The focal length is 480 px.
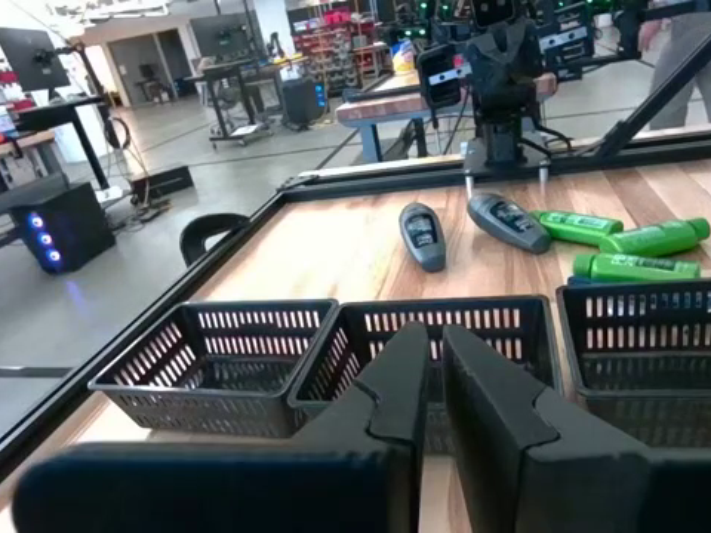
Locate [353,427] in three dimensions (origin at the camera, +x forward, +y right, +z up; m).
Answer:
(0.063, 0.000, -0.021)

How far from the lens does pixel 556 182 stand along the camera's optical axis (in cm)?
68.2

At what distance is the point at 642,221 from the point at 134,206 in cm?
426.0

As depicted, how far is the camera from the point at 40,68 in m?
3.014

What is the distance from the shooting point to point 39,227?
10.374ft

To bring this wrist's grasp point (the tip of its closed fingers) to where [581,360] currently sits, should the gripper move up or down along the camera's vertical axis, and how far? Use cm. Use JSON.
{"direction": "down", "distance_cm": 4.9}

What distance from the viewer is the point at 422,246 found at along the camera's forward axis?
0.522m

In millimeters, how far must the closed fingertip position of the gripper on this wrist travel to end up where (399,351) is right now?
22

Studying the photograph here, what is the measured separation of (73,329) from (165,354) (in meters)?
2.478

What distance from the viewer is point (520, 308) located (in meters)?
0.338

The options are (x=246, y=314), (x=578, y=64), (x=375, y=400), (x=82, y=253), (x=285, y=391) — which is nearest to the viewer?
(x=375, y=400)

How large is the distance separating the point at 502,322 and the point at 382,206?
16.61 inches

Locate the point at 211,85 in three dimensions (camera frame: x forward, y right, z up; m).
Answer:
(4.526, -1.320, 1.672)

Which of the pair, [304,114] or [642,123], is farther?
[304,114]

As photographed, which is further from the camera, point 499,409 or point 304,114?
point 304,114

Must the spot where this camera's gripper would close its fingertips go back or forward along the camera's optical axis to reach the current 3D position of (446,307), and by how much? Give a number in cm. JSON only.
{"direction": "forward", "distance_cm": 24.8}

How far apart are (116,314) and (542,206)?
2.489m

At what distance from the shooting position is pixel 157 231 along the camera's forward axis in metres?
3.732

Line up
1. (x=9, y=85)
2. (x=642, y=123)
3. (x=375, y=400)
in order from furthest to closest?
(x=9, y=85)
(x=642, y=123)
(x=375, y=400)

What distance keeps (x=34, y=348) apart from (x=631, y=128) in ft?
8.885

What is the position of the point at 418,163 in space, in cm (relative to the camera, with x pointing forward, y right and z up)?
(86.3, 11.5, 18.6)

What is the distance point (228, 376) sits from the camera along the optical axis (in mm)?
427

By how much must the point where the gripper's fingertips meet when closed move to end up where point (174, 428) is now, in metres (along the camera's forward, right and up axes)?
(0.259, -0.153, -0.102)

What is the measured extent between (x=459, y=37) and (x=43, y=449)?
0.560 metres

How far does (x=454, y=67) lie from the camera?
535 millimetres

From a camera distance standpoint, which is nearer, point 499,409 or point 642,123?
point 499,409

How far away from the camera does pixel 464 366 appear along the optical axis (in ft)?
0.269
